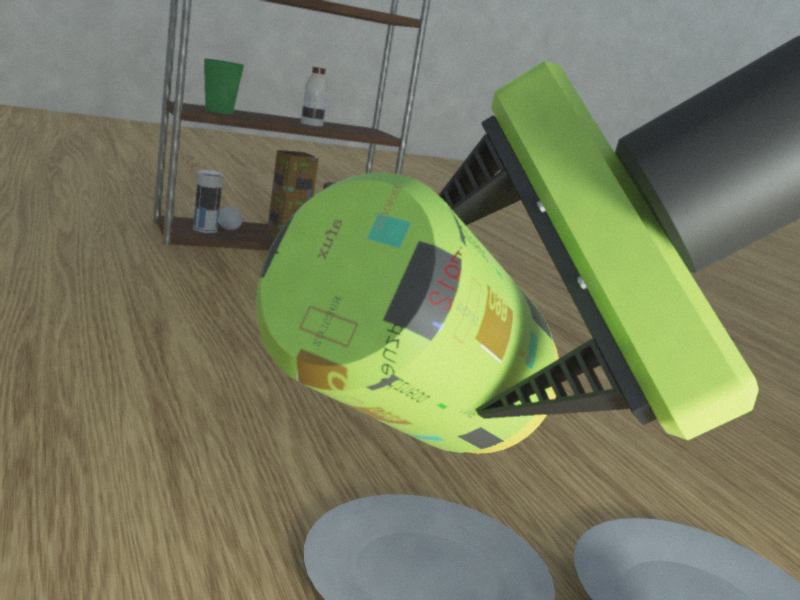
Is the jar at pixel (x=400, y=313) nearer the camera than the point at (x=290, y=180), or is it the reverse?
the jar at pixel (x=400, y=313)
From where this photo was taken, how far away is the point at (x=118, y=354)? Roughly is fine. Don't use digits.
one hundred thirteen centimetres
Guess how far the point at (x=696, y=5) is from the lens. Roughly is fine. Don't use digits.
four hundred forty-two centimetres
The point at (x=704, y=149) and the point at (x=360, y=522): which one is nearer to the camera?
the point at (x=704, y=149)
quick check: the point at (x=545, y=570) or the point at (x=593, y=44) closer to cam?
the point at (x=545, y=570)
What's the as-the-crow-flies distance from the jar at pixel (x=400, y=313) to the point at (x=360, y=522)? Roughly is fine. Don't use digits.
sixty-two centimetres
